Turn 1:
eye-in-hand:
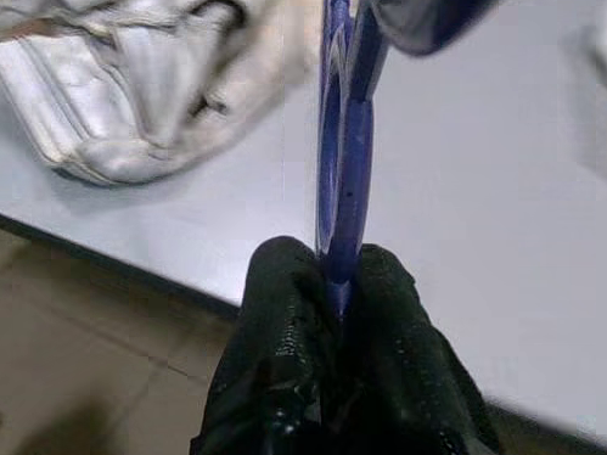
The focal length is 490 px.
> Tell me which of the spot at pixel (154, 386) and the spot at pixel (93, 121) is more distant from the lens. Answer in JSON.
{"answer": "spot at pixel (154, 386)"}
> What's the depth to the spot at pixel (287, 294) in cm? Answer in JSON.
{"answer_cm": 7.3}
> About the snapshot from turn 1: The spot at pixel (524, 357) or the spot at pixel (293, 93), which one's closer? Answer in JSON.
{"answer": "spot at pixel (524, 357)"}
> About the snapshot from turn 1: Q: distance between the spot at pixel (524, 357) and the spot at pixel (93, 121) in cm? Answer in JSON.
{"answer_cm": 28.7}
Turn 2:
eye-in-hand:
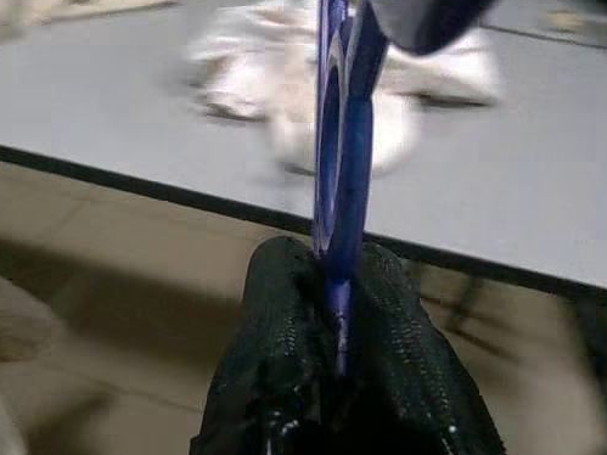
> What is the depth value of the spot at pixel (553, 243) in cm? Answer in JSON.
{"answer_cm": 36.3}
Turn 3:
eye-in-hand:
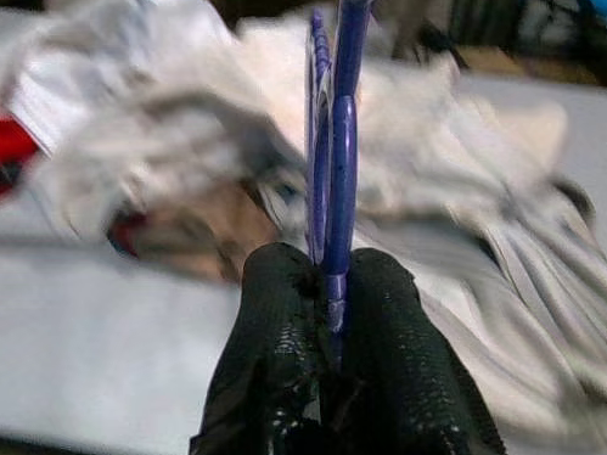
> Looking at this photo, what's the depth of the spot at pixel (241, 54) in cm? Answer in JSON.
{"answer_cm": 36.3}
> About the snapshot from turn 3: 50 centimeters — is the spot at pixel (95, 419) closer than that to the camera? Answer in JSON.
{"answer": true}
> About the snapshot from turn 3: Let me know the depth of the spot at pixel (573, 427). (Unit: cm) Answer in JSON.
{"answer_cm": 22.2}
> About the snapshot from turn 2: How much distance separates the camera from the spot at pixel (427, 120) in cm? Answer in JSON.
{"answer_cm": 48.2}
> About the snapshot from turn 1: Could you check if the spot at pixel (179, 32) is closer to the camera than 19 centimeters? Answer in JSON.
{"answer": false}
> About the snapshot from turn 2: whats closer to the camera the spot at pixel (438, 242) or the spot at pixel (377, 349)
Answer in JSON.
{"answer": "spot at pixel (377, 349)"}
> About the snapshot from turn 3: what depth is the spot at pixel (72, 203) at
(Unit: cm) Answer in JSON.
{"answer_cm": 28.0}
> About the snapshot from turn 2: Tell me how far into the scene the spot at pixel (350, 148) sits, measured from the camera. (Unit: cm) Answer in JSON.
{"answer_cm": 7.2}
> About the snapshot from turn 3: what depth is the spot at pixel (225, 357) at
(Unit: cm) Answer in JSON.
{"answer_cm": 6.9}
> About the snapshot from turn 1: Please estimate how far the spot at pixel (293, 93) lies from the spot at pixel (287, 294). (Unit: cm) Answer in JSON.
{"answer_cm": 31.7}
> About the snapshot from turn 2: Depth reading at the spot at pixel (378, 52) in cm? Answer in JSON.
{"answer_cm": 6.5}
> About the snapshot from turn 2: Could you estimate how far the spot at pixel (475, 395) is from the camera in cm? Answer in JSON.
{"answer_cm": 6.3}
